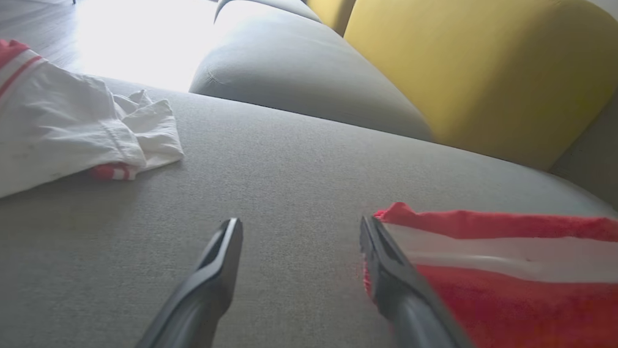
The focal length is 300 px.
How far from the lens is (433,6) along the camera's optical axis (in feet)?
3.054

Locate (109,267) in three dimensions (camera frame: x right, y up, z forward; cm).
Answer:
(-11.9, -5.5, 16.9)

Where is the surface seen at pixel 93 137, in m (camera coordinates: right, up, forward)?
(-0.163, 0.028, 0.223)

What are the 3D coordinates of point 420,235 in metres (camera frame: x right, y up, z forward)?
(0.074, -0.041, 0.198)

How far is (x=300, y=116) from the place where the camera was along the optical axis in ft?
1.440

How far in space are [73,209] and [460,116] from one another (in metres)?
0.774

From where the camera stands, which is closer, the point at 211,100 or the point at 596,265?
the point at 596,265

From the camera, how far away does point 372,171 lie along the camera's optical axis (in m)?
0.348

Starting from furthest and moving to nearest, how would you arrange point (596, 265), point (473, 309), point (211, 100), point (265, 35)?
point (265, 35)
point (211, 100)
point (596, 265)
point (473, 309)

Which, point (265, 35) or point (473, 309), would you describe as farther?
point (265, 35)

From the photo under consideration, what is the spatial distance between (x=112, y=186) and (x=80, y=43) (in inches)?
65.73

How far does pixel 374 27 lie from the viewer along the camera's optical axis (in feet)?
4.191

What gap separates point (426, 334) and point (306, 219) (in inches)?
7.33

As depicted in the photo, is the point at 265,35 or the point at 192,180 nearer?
the point at 192,180

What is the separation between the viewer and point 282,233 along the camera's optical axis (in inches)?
8.97

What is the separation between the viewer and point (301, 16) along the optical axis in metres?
1.583

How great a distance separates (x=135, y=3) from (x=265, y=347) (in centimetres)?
290.7

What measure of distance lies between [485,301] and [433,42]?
2.831ft

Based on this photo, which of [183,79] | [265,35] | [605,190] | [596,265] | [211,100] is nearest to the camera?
[596,265]

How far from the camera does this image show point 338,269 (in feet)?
0.711

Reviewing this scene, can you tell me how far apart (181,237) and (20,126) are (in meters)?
0.144

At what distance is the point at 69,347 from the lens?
13.2 centimetres

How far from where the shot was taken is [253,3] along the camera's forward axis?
138.8 cm
